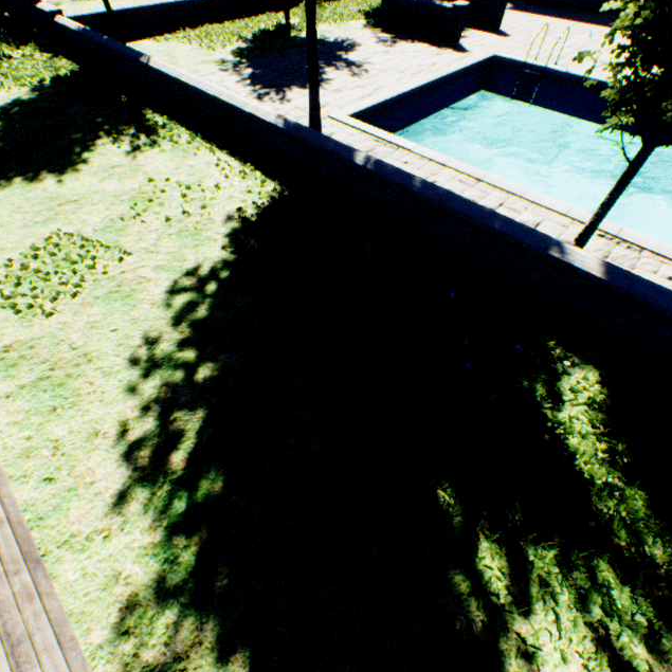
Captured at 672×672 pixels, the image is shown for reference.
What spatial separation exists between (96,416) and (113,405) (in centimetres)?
18

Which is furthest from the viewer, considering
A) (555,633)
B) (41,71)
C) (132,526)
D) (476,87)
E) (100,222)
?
(476,87)

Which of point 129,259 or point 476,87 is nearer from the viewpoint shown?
point 129,259

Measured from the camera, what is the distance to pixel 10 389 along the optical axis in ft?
12.4

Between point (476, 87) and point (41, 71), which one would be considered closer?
point (41, 71)

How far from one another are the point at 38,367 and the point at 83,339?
533 millimetres

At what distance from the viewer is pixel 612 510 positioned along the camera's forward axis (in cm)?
312

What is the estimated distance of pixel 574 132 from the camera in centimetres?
1133

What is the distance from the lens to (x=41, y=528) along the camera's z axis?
2989 mm

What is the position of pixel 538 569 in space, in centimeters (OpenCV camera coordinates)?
(170, 197, 286)

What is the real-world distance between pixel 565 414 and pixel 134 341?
510cm

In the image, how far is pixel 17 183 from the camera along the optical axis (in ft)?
20.9

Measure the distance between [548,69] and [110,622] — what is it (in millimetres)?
15988

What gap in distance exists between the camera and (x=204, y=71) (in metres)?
10.3

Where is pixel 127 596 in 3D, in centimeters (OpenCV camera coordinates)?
(-167, 208, 271)

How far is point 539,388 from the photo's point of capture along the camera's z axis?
3830mm

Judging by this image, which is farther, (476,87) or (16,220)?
(476,87)

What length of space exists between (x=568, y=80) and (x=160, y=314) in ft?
45.5

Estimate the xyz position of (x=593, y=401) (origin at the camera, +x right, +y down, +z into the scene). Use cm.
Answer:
(285, 73, 376)

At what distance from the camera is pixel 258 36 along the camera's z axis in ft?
41.9

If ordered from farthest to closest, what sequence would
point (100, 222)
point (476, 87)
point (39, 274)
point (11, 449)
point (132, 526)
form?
point (476, 87)
point (100, 222)
point (39, 274)
point (11, 449)
point (132, 526)

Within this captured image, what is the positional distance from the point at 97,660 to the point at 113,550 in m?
0.70

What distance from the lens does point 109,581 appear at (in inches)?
109
